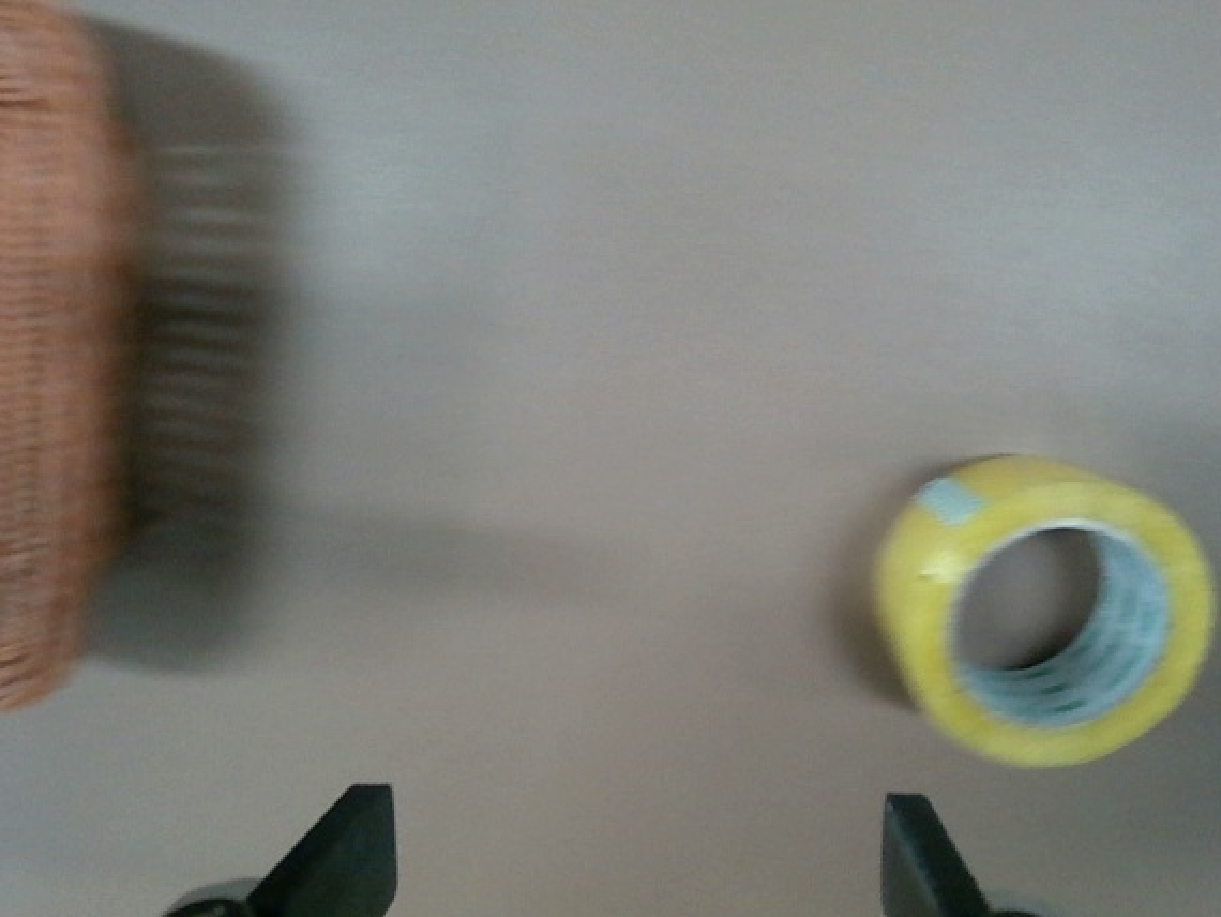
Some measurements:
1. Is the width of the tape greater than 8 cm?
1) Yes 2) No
1
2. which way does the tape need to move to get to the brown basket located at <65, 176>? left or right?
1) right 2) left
2
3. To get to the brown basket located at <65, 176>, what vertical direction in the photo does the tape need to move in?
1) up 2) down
1
